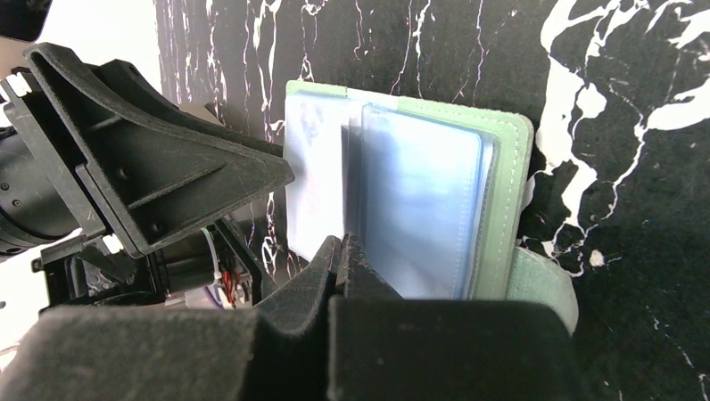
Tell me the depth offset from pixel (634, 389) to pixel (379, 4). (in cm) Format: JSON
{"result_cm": 5.7}
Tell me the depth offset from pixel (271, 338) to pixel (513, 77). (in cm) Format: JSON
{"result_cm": 7.6}
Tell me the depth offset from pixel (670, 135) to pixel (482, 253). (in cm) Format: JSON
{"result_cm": 4.0}
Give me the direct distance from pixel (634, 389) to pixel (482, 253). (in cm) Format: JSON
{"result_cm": 5.5}
